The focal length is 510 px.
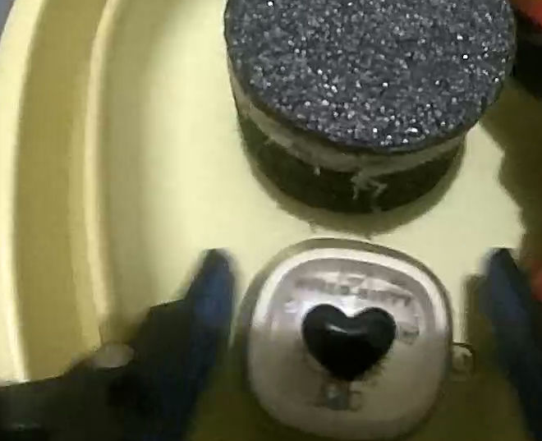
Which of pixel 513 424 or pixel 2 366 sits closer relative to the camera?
pixel 2 366

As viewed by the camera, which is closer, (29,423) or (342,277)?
(29,423)

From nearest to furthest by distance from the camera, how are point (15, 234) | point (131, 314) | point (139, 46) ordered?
point (15, 234), point (131, 314), point (139, 46)

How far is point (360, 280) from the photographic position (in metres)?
0.096

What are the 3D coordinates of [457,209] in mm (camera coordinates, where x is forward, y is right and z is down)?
(124, 48, -2)

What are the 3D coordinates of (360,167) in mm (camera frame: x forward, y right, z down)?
(98, 18, -10)

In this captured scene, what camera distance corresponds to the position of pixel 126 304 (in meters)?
0.108

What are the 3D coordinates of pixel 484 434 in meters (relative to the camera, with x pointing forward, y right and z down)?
(0.107, 0.049, 0.054)

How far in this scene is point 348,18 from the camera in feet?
0.316

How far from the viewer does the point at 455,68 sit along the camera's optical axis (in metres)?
0.091

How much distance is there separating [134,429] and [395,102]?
2.92 inches

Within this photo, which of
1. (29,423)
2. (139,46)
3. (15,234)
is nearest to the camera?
(29,423)

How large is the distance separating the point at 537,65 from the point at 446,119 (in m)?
0.032

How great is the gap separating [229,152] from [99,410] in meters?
0.077

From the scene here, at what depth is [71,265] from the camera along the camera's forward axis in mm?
101

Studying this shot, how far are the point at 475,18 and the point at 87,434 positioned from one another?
4.11 inches

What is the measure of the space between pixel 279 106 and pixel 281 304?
0.126 ft

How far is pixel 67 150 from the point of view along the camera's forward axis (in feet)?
0.358

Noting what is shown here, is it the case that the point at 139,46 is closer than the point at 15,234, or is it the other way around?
the point at 15,234

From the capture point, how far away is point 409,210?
4.86 inches

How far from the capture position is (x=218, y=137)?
13.1 cm

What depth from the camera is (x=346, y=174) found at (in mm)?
101

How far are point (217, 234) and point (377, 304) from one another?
1.78 inches
